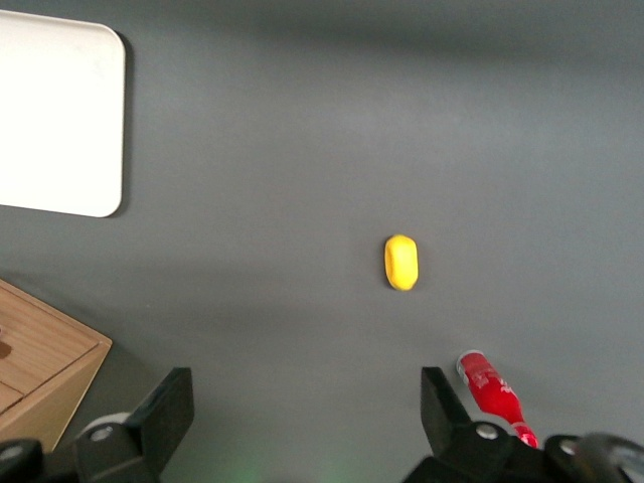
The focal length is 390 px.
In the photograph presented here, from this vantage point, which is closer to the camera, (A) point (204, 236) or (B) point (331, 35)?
(B) point (331, 35)

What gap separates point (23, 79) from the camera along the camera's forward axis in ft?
1.781

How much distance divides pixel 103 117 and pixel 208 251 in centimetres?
24.3

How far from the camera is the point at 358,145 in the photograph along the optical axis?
1.851 ft

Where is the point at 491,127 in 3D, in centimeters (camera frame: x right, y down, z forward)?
(23.9, -16.6, 56.0)

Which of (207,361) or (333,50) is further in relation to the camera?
(207,361)

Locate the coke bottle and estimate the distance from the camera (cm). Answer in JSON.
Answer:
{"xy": [493, 395], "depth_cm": 51.4}

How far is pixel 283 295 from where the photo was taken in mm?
607

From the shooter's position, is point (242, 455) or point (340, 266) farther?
point (242, 455)

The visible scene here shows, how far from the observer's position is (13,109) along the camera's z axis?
0.551 metres

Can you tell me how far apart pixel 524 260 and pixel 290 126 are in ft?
1.347

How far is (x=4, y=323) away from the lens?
53.1 cm

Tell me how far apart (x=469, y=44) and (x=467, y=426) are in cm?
56.8

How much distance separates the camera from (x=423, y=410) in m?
0.141

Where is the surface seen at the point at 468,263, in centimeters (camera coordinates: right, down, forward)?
(21.9, 3.3, 59.8)

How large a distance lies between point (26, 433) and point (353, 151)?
561mm

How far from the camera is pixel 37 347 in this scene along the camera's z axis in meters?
0.526

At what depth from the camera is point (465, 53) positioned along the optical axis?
1.772 feet
